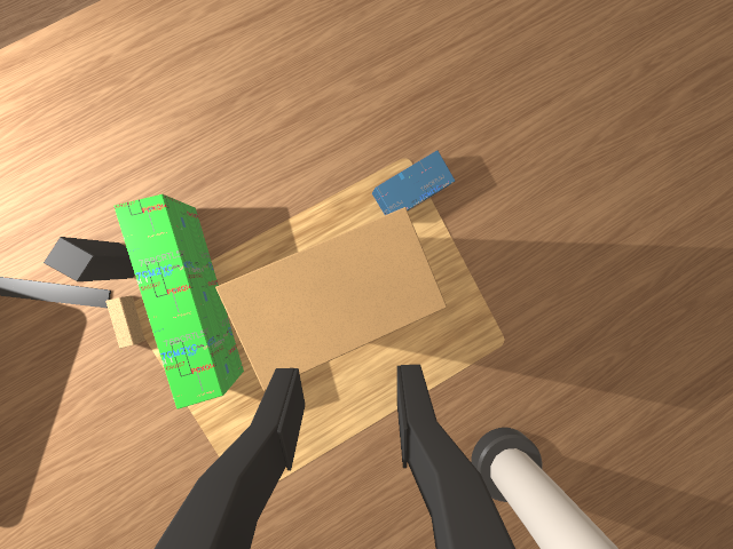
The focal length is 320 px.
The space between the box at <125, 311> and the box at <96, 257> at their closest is 20 mm.
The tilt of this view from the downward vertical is 6 degrees.
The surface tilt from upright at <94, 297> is 90 degrees.
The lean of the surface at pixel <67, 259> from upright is 90 degrees.
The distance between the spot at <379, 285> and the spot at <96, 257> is 282 mm.
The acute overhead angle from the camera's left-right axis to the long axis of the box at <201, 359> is 75 degrees.
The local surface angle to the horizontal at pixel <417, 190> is 0 degrees.
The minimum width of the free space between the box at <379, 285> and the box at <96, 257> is 151 mm.
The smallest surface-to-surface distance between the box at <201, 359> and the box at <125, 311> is 53 mm.
